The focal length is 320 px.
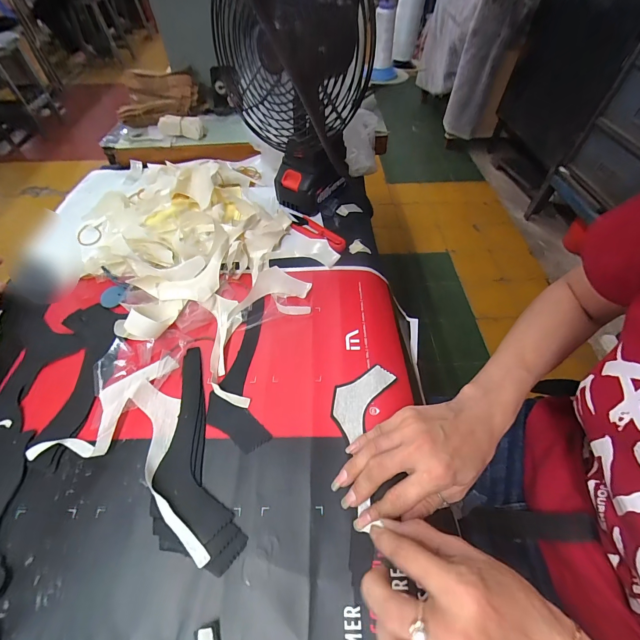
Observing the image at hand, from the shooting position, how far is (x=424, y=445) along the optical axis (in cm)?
26.1

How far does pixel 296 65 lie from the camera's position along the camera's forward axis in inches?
17.78

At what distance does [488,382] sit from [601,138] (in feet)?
4.843

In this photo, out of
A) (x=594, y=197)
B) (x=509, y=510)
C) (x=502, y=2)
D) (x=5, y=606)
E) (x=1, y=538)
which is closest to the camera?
(x=5, y=606)

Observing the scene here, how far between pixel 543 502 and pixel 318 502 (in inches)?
9.22

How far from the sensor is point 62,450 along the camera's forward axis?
1.007 feet

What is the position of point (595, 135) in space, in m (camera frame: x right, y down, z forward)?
(1.047, -0.700, 1.220)

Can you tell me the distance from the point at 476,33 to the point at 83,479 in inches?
87.87

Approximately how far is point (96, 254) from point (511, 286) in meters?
1.588

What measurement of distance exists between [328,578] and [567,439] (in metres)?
0.292

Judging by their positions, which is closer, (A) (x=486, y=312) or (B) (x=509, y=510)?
(B) (x=509, y=510)

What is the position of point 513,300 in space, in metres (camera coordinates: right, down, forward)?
(0.900, -0.089, 1.498)

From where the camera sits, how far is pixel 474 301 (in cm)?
151.0

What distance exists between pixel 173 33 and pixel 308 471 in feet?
2.540

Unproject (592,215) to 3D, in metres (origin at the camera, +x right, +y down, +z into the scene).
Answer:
(1.112, -0.428, 1.314)

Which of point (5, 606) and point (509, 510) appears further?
point (509, 510)

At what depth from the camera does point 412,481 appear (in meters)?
0.256

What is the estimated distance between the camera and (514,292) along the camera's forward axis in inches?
58.88

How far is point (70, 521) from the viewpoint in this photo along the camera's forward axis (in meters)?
0.273

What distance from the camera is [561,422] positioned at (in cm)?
36.7

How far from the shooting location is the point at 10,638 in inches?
9.14

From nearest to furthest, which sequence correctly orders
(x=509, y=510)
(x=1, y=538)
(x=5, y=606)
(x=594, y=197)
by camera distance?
(x=5, y=606) → (x=1, y=538) → (x=509, y=510) → (x=594, y=197)

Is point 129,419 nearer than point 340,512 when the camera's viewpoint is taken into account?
No
